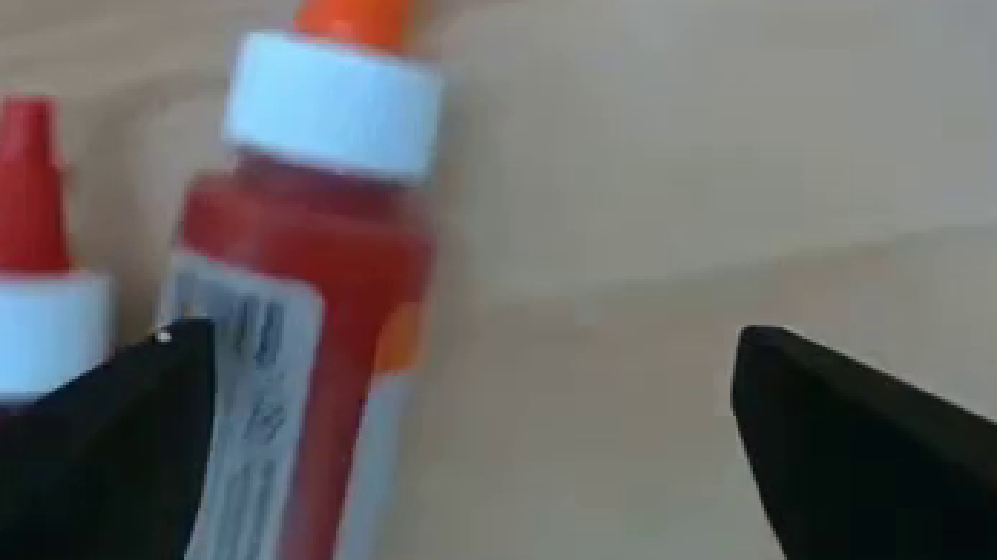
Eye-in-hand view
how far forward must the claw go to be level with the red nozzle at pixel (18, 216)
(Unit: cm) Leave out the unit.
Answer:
2.6
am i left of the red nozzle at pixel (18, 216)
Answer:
No.
